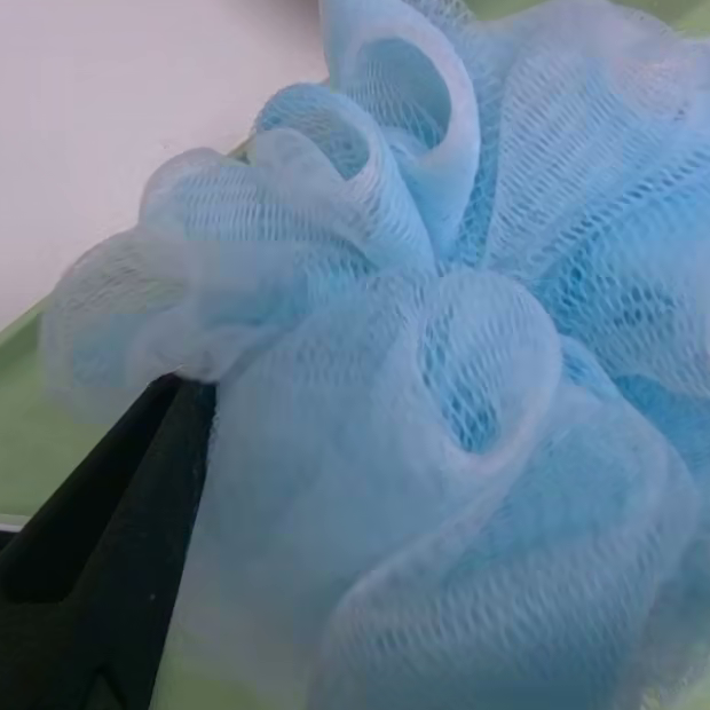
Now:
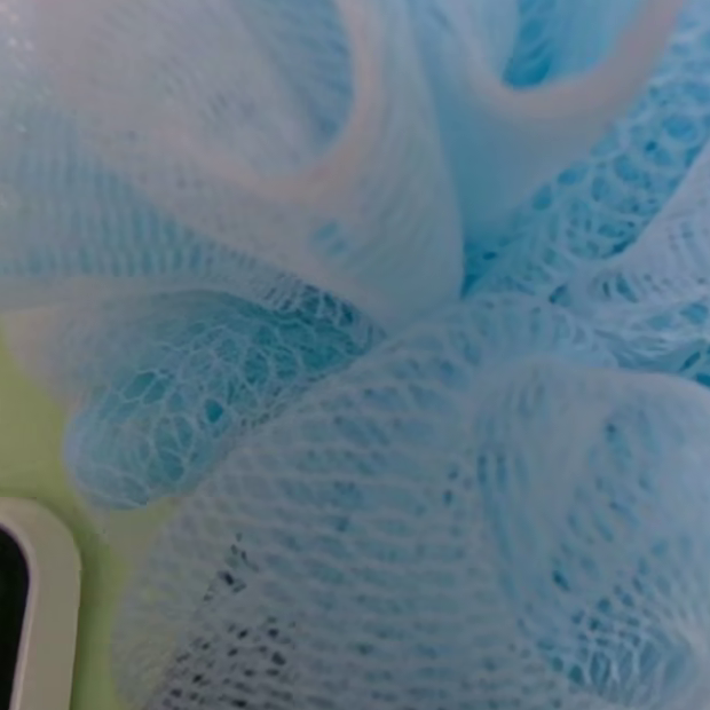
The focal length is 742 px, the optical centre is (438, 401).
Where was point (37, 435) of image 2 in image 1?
hidden
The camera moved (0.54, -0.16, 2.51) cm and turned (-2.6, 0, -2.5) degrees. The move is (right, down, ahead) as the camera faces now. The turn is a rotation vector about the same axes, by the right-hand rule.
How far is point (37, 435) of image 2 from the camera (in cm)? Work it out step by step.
In image 1: hidden, so can't triangulate
Depth by eye ≈ 17.7 cm
